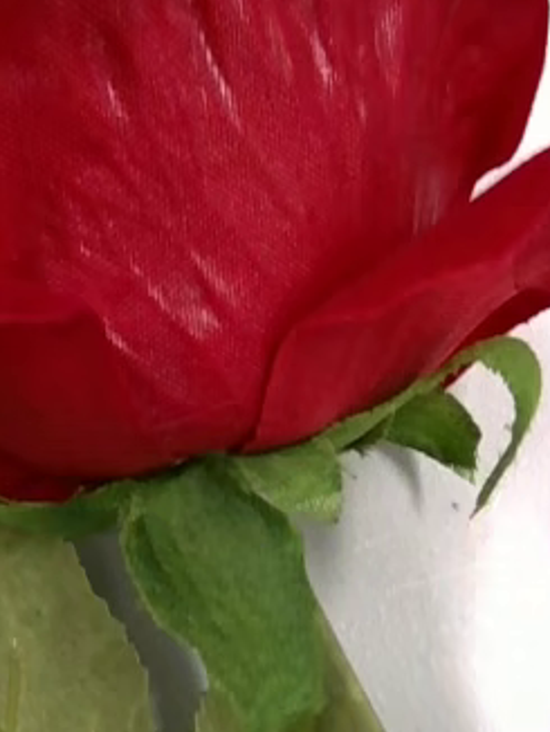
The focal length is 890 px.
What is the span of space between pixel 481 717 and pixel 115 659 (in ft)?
0.154

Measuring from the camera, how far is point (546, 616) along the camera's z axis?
11.4cm

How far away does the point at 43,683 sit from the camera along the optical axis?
3.91 inches

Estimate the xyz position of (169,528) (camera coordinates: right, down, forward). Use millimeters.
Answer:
(-10, 15, 79)

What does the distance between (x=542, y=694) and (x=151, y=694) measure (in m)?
0.050

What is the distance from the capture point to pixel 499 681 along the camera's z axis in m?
0.111

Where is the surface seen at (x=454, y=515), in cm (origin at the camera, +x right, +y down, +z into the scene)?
(2.4, 2.0, 11.7)

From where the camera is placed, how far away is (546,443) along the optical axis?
0.396 feet

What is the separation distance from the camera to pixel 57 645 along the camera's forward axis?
10.1cm

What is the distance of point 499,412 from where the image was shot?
121 mm

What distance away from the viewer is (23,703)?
0.323ft

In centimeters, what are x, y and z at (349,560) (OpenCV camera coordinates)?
(1.0, 2.5, 11.3)

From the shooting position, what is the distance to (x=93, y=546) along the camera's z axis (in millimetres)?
110

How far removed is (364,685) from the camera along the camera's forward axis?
10.9cm

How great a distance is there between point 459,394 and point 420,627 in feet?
0.104
